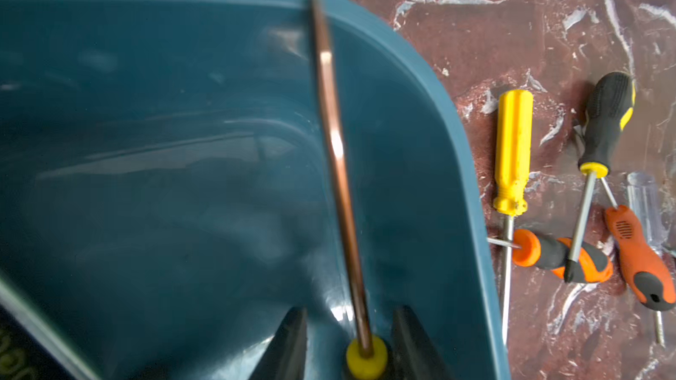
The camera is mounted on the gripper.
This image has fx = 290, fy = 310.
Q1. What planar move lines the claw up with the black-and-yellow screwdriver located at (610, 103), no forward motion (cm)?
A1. 18.6 to the right / 2.8 up

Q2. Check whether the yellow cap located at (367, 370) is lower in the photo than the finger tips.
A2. yes

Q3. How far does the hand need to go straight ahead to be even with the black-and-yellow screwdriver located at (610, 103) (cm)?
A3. 13.3

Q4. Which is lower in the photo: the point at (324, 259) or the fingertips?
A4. the fingertips

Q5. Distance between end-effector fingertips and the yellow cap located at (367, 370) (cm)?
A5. 1.5

